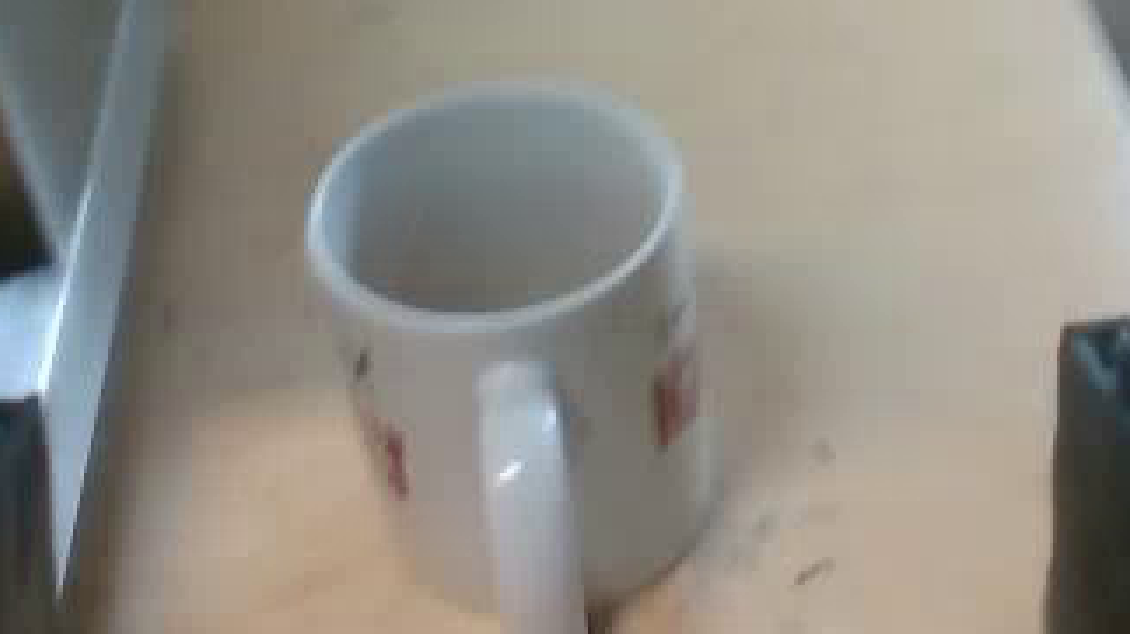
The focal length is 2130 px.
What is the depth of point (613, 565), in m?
0.472
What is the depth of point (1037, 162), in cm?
58.6
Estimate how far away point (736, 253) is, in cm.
57.1
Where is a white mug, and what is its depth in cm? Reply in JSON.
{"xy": [498, 239], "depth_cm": 50.5}
